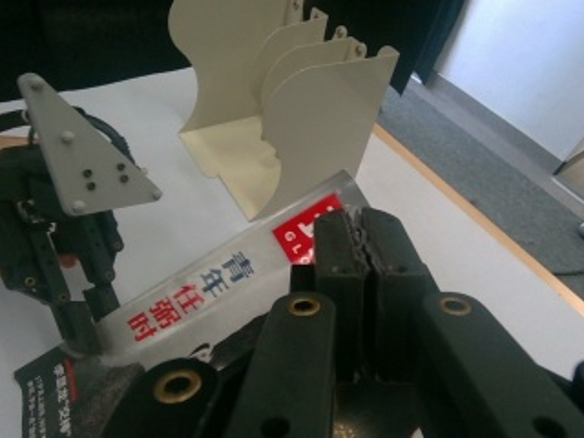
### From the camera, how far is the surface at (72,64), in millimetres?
about 1163 mm

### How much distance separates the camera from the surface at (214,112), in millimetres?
about 499 mm

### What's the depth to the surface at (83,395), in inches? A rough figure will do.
about 11 in

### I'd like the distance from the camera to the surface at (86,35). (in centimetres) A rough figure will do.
about 113 cm

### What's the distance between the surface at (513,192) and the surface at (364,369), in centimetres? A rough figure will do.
about 167 cm

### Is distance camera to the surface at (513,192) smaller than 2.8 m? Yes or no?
yes

